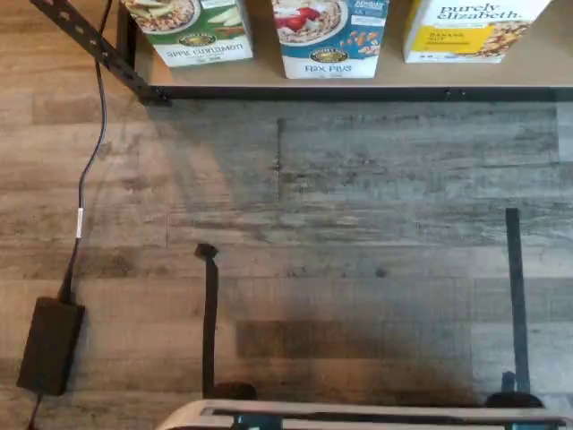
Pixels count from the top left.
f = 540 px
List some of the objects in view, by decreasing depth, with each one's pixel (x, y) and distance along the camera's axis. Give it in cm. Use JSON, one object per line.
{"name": "black power adapter", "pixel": [47, 360], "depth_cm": 83.3}
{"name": "white yellow granola box", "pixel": [183, 32], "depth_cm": 67.8}
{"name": "white yellow granola box", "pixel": [438, 30], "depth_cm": 65.8}
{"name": "blue cereal box", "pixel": [318, 38], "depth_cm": 65.2}

